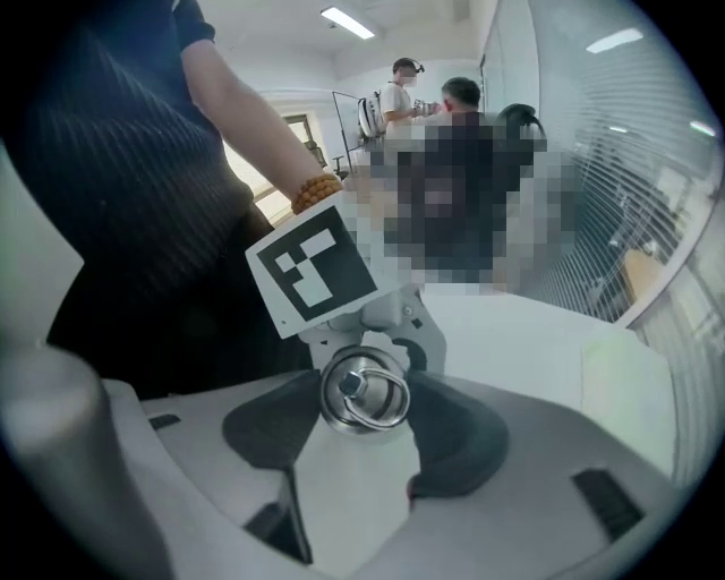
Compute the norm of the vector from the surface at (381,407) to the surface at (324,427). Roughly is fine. 140 mm.
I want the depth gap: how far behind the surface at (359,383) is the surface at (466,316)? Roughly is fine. 149 mm.
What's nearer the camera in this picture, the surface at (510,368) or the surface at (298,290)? The surface at (298,290).
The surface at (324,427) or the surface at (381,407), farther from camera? The surface at (324,427).
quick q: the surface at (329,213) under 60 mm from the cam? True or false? False.
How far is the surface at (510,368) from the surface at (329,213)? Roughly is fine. 286 mm.
